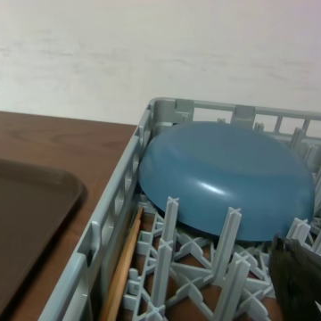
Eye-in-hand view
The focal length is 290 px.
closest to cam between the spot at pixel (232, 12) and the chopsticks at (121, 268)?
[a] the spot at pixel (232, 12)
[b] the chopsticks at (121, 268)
b
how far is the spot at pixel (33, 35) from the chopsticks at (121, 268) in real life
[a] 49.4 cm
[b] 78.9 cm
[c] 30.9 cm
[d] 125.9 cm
a
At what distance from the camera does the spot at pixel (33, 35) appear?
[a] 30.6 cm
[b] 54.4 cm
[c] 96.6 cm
b
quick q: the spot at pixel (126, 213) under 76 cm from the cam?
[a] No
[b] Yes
b
